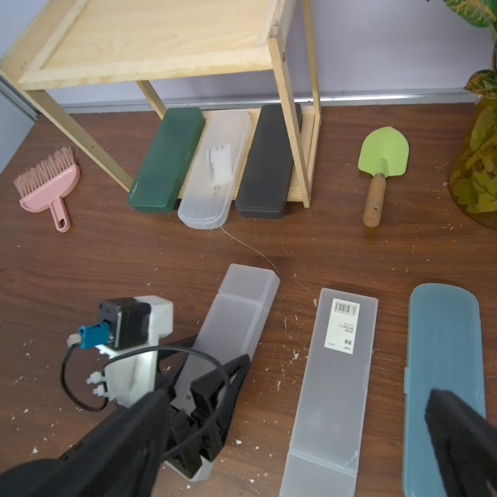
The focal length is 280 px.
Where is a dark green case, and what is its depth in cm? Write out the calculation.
Pixel: (169, 158)
Edge pixels: (147, 152), (189, 167)
Apparent size = sqrt((189 - 147)^2 + (167 - 152)^2) = 45 px
Real size: about 8.3 cm
Depth = focal length * real size / apparent size = 280 * 8.3 / 45 = 51.6 cm
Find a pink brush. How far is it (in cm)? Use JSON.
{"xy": [49, 189], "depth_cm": 56.9}
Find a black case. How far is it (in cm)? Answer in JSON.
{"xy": [270, 158], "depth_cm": 43.9}
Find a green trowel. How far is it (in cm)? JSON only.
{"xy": [382, 155], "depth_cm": 44.8}
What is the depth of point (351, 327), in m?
0.330
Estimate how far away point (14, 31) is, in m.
0.520
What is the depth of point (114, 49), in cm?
28.9
